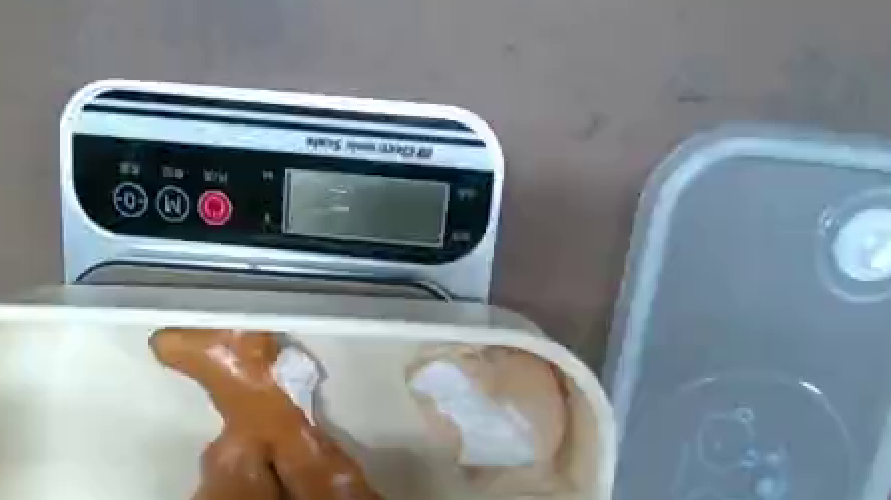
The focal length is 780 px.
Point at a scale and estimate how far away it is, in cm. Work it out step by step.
Pixel: (197, 185)
Endpoints: (62, 180), (497, 199)
Apparent size = √((497 - 62)² + (199 - 180)²) = 435 px
True size ≈ 14.6 cm
Depth = focal length · true size / apparent size = 780 · 14.6 / 435 = 26.2 cm
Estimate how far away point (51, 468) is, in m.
0.269
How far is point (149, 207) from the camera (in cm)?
26.1
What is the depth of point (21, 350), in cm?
25.2
